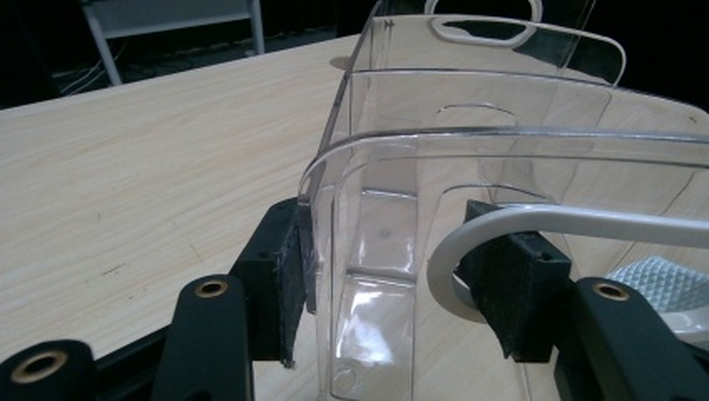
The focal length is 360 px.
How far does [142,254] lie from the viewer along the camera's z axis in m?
0.23

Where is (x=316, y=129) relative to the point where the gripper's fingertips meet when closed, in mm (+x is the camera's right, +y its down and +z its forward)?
(-46, -76, 234)

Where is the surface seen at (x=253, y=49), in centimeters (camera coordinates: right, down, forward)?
(-61.7, -92.1, 219.7)

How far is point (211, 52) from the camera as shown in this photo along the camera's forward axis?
2144mm

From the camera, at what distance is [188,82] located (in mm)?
408

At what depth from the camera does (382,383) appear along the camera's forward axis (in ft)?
0.56

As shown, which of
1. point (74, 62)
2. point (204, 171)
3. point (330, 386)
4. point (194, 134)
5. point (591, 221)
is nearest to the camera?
point (591, 221)

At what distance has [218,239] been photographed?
23.8cm

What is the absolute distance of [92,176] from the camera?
279 millimetres

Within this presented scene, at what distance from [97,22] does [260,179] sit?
1.77 meters

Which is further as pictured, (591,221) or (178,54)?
(178,54)

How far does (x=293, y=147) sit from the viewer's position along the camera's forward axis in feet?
1.05

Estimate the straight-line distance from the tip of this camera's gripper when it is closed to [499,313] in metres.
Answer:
0.04

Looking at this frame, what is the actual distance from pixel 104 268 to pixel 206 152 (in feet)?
0.41

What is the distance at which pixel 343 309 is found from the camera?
0.20 m

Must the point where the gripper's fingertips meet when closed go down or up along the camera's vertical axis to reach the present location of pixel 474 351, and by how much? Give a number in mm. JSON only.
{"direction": "down", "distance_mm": 72}

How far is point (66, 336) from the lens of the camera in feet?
0.60

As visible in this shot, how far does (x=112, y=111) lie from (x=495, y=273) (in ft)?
1.31

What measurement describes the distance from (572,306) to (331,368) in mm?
135

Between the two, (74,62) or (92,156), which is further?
(74,62)

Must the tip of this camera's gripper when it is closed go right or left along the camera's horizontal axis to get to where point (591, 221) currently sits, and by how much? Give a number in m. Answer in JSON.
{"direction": "right", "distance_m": 0.037}

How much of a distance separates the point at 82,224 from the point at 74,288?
0.06 m

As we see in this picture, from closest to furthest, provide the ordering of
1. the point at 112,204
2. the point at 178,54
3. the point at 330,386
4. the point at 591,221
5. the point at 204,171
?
the point at 591,221
the point at 330,386
the point at 112,204
the point at 204,171
the point at 178,54

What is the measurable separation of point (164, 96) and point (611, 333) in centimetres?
42.6

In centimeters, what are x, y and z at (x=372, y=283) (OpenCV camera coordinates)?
(1.0, 4.8, 21.2)

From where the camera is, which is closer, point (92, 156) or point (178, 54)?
point (92, 156)

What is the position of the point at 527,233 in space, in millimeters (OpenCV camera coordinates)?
(37, 7, 77)
